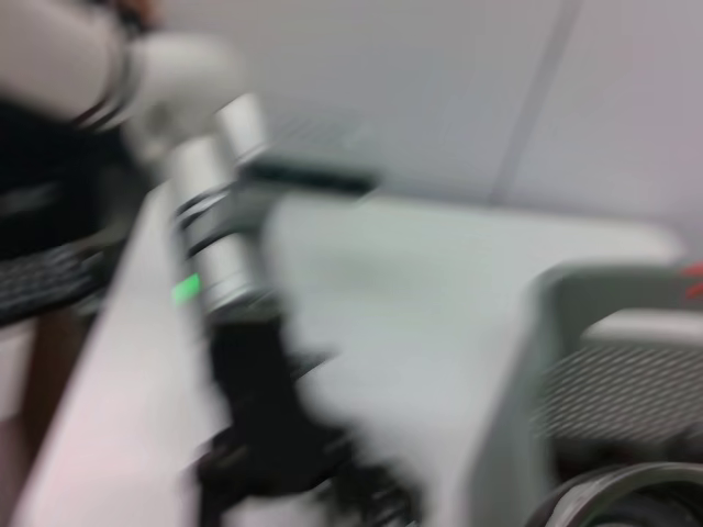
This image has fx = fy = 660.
real distance the spot at (x=638, y=88) to the spot at (x=270, y=40): 391 millimetres
3D dist the spot at (x=461, y=195) to the spot at (x=45, y=315): 528 millimetres
distance the spot at (x=444, y=234) to the spot at (x=381, y=166): 134 millimetres
camera proximity the spot at (x=381, y=166) vs the spot at (x=59, y=455): the spot at (x=59, y=455)
the spot at (x=45, y=315) z distance from camera: 829 millimetres
estimated depth of the spot at (x=461, y=195): 770 millimetres
